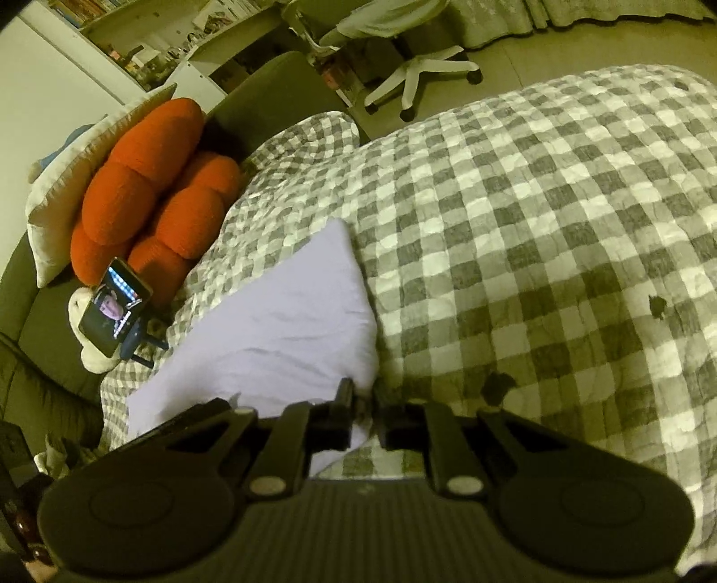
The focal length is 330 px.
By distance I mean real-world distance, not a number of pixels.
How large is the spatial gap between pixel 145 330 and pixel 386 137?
39.5 centimetres

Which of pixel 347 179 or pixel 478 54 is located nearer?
pixel 347 179

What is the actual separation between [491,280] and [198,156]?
552mm

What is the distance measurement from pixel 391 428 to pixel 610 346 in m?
0.104

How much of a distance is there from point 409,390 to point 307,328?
8.5 centimetres

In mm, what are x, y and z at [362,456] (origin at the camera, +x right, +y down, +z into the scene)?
(-2, 77, 163)

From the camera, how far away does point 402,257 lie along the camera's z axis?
0.715ft

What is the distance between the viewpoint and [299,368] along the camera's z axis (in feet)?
0.630

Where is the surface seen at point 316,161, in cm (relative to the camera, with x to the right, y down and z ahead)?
(-8.1, -23.9, 50.1)

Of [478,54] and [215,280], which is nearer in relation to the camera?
[215,280]

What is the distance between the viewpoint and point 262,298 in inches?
10.19

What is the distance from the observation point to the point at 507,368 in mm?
144

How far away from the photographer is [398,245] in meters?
0.225

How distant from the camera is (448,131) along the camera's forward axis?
0.264m

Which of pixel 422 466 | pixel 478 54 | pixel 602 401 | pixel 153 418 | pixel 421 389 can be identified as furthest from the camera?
pixel 478 54

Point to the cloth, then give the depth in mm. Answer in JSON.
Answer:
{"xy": [278, 323], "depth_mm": 237}

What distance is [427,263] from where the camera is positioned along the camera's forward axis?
202 millimetres

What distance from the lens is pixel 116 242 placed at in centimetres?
40.1
